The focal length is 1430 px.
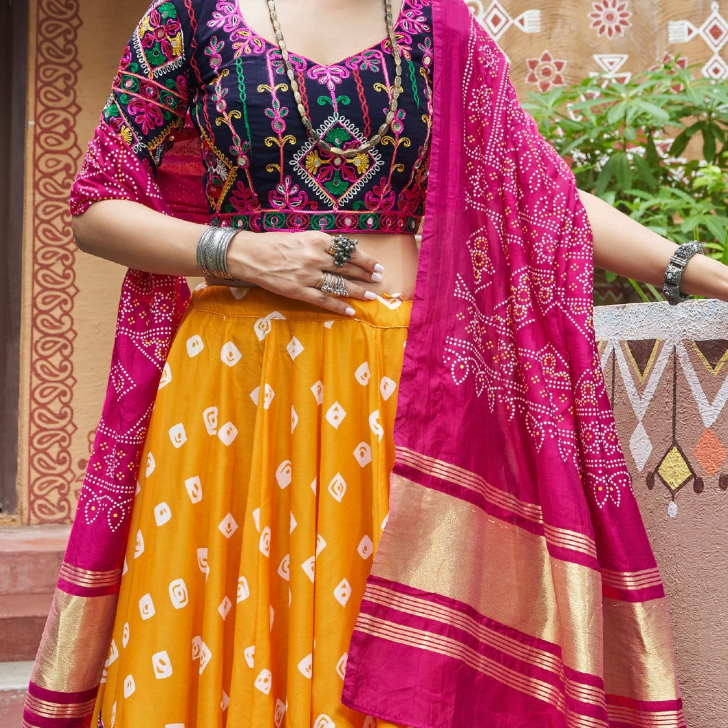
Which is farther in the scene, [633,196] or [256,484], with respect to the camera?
[633,196]

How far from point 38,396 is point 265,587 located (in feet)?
13.3

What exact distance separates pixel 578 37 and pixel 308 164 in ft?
14.9

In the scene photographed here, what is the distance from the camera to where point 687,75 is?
520cm

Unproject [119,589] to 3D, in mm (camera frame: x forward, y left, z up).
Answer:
(1899, 324, -299)

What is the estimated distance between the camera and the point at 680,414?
1.96m

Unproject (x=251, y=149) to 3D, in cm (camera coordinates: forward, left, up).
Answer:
(177, 14, 26)

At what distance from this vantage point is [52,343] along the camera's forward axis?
18.5ft

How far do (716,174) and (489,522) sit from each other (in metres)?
3.10

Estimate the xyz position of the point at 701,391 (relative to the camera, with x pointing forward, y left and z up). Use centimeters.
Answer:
(192, -45, -4)

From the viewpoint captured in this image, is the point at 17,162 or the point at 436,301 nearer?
the point at 436,301

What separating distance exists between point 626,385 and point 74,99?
3.99 metres

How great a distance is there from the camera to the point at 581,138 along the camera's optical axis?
4.77 metres

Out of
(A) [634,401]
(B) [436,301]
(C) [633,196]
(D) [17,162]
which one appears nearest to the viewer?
(B) [436,301]

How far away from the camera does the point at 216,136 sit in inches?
70.4

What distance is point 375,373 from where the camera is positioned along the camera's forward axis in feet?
5.77

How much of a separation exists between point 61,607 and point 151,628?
19cm

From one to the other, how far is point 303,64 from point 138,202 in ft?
0.91

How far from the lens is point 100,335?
18.6 ft

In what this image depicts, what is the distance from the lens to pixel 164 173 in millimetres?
1934

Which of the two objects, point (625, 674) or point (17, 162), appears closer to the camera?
point (625, 674)

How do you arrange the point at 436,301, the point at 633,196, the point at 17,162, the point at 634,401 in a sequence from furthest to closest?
1. the point at 17,162
2. the point at 633,196
3. the point at 634,401
4. the point at 436,301

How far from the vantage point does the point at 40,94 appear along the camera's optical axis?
557 cm
